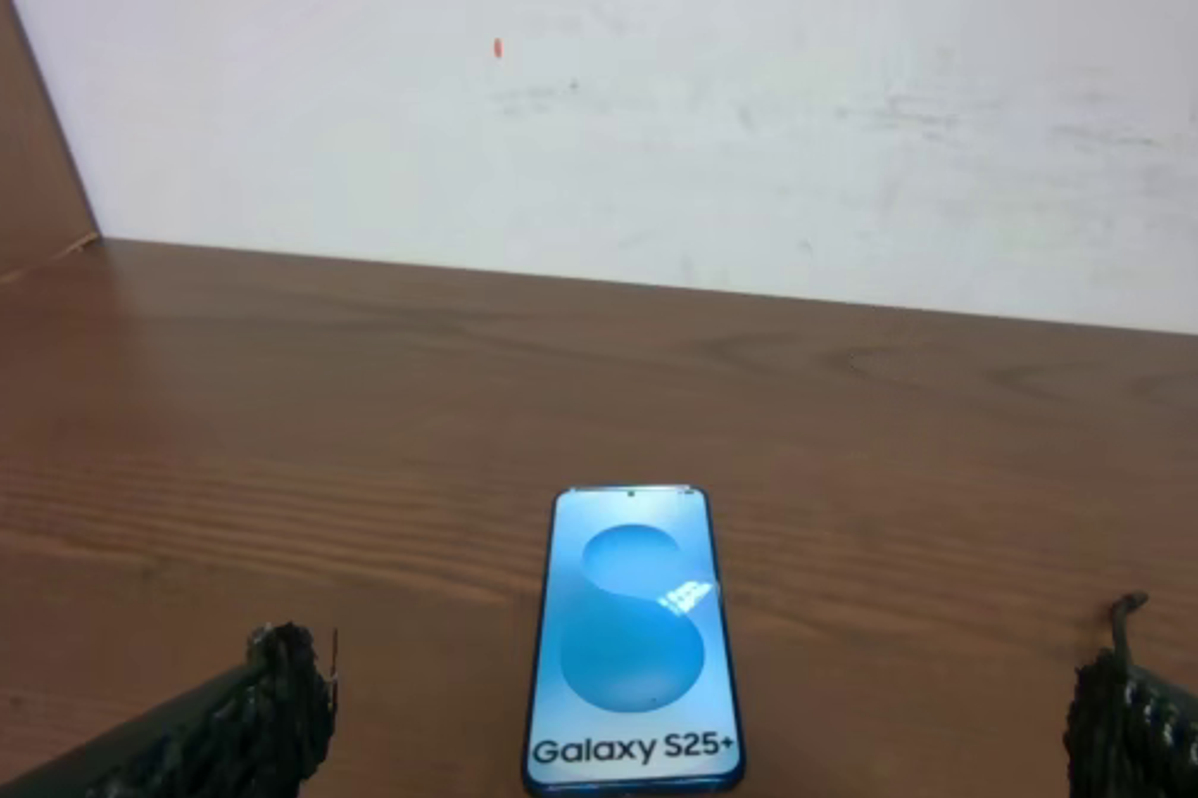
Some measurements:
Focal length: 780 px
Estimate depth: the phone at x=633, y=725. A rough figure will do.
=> 27 cm
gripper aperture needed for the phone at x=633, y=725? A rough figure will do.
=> 7 cm
